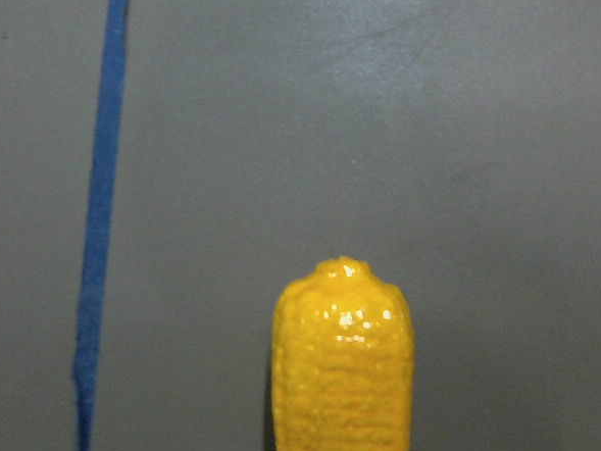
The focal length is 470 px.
Measure how far point (x=238, y=23) and point (x=59, y=224) are from each other. In cm, please. No need to be exact. 10 centimeters.
Between point (x=554, y=308) and point (x=103, y=210), how far is it? In cm, please. No need to be exact. 17 centimeters.
depth of point (x=68, y=204)
In cm, please. No need to be exact. 18 centimeters.
Estimate the true distance between point (x=319, y=88) and point (x=68, y=204). In cm, please. No need to be exact. 10 centimeters.
Where along the depth axis is point (x=151, y=104), counting from the camera? In cm, please. No need to be exact. 18 centimeters.
Along the viewing direction, how far away is point (x=554, y=308)? In cm, please. No need to be exact. 17 centimeters.
Let me know the depth of point (x=59, y=224). In cm, please. No need to be exact. 18 centimeters.
Find the depth of point (x=319, y=88). In cm, please. No need to be exact. 18 centimeters.
